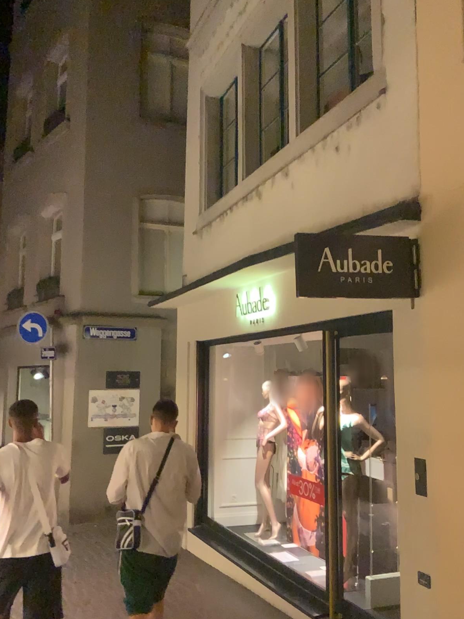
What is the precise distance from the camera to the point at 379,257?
143 inches

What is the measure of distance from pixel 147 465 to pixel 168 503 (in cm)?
26

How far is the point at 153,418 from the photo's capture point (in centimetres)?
404

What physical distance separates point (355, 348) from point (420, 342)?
1334 mm

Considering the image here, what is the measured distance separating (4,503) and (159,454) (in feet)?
3.07

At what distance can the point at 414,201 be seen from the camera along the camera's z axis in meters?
3.75

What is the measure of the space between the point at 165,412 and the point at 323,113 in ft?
8.32

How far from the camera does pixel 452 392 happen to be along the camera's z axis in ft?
10.9

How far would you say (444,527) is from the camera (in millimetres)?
3362

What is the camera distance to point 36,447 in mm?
3758

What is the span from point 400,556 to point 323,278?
1.68 meters

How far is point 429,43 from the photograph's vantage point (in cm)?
355

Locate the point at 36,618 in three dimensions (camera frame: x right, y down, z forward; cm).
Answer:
(-116, 183, 374)

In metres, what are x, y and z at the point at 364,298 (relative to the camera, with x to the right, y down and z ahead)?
(0.78, -0.06, 3.68)

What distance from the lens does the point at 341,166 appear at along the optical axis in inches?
178

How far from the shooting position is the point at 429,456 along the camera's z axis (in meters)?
3.52

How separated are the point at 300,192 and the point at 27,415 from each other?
101 inches

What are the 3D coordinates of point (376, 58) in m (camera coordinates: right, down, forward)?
(0.97, -1.68, 4.14)
